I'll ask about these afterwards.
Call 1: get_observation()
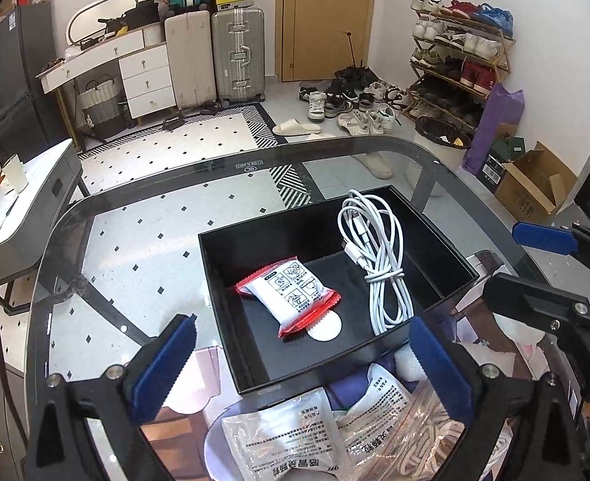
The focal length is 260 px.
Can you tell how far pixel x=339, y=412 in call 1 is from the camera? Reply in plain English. Along the camera's viewing axis, pixel x=339, y=412 in call 1 is 14.7 centimetres out.
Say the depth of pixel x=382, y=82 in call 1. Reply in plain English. The estimated depth of pixel x=382, y=82 in call 1 from the camera is 182.1 centimetres.
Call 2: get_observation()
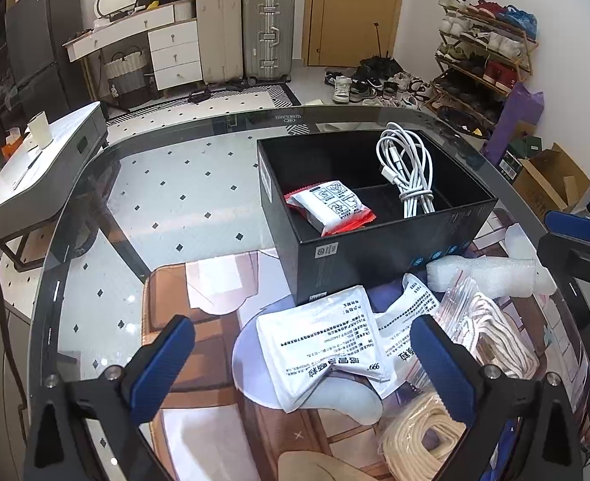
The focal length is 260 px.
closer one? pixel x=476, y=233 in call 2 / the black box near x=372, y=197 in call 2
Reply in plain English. Checking pixel x=476, y=233 in call 2 against the black box near x=372, y=197 in call 2, the one with less depth is pixel x=476, y=233 in call 2.
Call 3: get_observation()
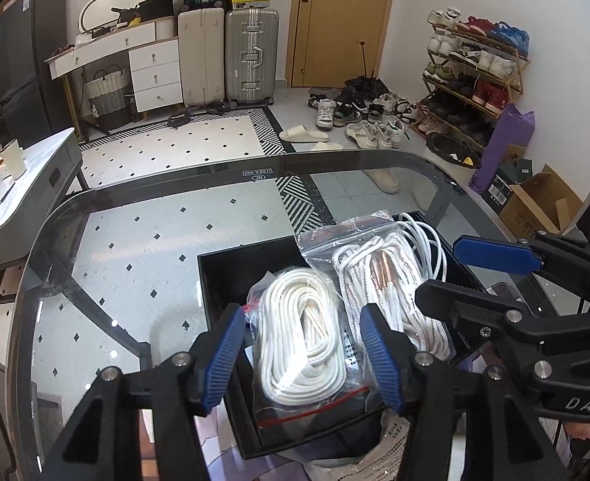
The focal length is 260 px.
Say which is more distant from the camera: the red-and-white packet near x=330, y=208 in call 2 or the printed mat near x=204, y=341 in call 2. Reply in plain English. In terms of distance to the camera, between the red-and-white packet near x=330, y=208 in call 2 and the printed mat near x=204, y=341 in call 2 the larger belongs to the red-and-white packet.
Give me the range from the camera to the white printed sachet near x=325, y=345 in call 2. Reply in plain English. The white printed sachet near x=325, y=345 in call 2 sits 15.2 centimetres from the camera.
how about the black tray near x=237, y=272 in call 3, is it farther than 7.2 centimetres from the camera yep
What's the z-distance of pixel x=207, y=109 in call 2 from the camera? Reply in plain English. Pixel x=207, y=109 in call 2 has a depth from the camera of 132.4 centimetres.
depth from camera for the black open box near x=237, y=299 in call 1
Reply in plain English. From where the picture was taken, the black open box near x=237, y=299 in call 1 is about 21.3 centimetres away.
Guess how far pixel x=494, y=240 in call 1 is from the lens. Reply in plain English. Pixel x=494, y=240 in call 1 lies at roughly 29.6 centimetres from the camera.
